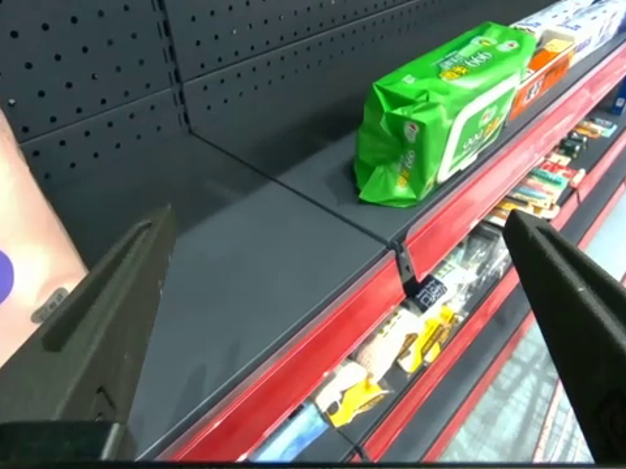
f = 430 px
Which is nearer in depth, the spot at pixel (x=363, y=250) or the spot at pixel (x=472, y=349)?
That would be the spot at pixel (x=363, y=250).
Check: the spot at pixel (x=464, y=115) nearer than 30 inches to camera?
Yes.
I want to know how far the spot at pixel (x=174, y=180) is from the camera.
That's 17.4 inches.
does the camera sit more than 20 inches from the spot at pixel (x=60, y=156)
No.
Taking depth into account, what's the distance between the spot at pixel (x=341, y=340) and the spot at pixel (x=60, y=156)?
Best guess: 13.2 inches.
Depth estimate for the spot at pixel (x=305, y=334), please.
It's about 11.8 inches away.
Looking at this photo, what's the depth of the spot at pixel (x=341, y=340)?
Somewhere near 12.8 inches.
Next, the distance between the spot at pixel (x=174, y=180) and the spot at pixel (x=305, y=334).
Close to 9.3 inches.
